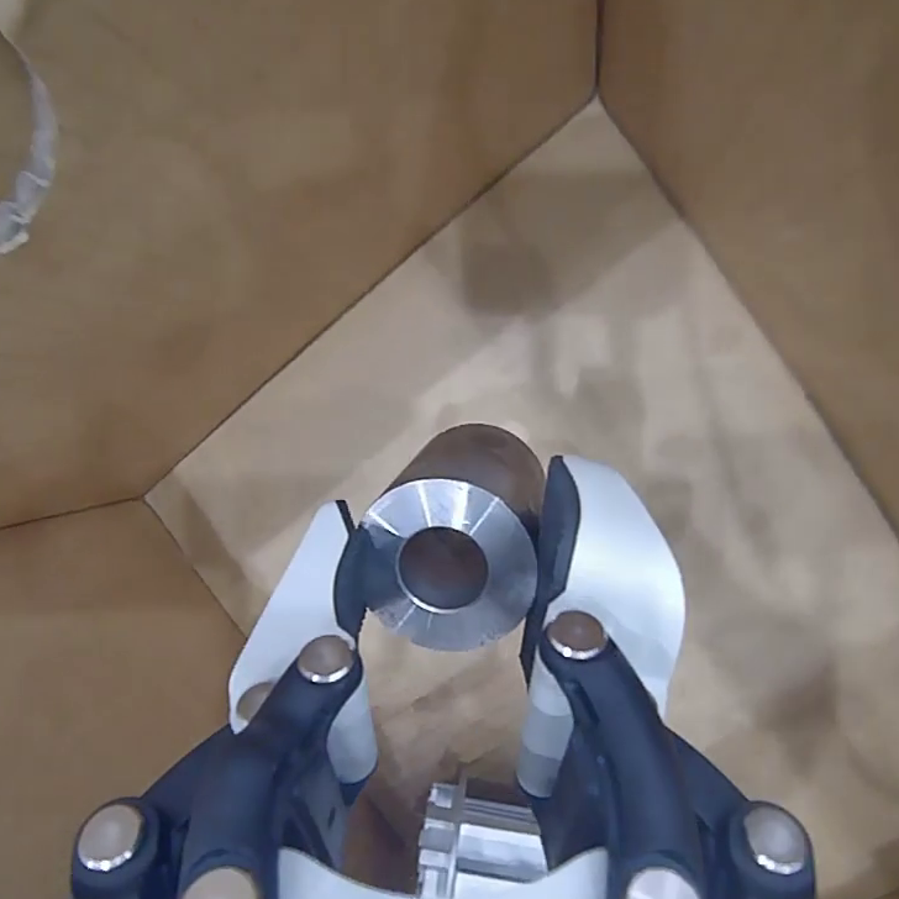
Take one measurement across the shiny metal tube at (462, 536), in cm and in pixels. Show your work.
True size ≈ 3.2 cm
Edges: (366, 530), (534, 542)
Size in the image = √((534 - 366)² + (542 - 530)²) = 168 px
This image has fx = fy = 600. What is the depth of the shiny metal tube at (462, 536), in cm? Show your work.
Distance = focal length × true size / size in the image = 600 × 3.2 / 168 = 11.4 cm
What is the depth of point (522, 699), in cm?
22.3
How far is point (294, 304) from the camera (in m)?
0.178
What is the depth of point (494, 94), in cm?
14.3
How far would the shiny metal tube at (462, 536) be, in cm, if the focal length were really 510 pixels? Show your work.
Distance = focal length × true size / size in the image = 510 × 3.2 / 168 = 9.7 cm
